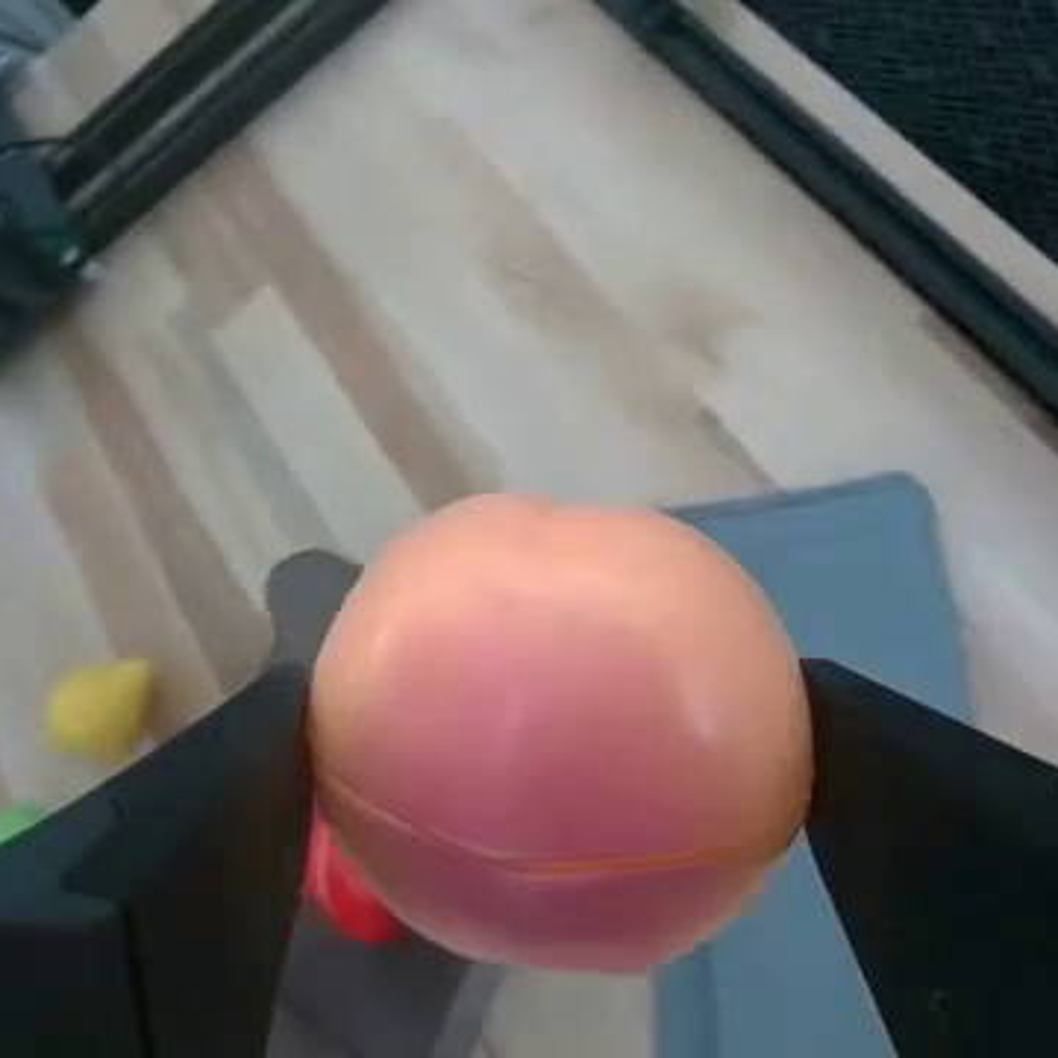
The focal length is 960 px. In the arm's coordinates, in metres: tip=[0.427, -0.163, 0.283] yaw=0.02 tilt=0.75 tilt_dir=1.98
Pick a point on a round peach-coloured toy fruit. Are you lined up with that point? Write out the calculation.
Round peach-coloured toy fruit: at (559, 771)
Going straight down, the gripper lands at: (553, 694)
Gap right in the picture: about 0.007 m
Gap up in the picture: about -0.010 m
Picture right, in the arm's axes = (cos(yaw), sin(yaw)) = (cos(0.02), sin(0.02)) = (1.000, 0.020)
Picture up, in the arm's axes = (-sin(yaw), cos(yaw)) = (-0.020, 1.000)
Move = gap right * picture right + gap up * picture up = 0.007 * (1.000, 0.020) + (-0.010) * (-0.020, 1.000) = (0.007, -0.010) m
New position = tip + move = (0.427, -0.163) + (0.007, -0.010) = (0.434, -0.173) m
Length of the move = sqrt(0.007^2 + (-0.010)^2) = 0.012 m
Lined up (within 0.02 m)? 0.012 < 0.02, so yes
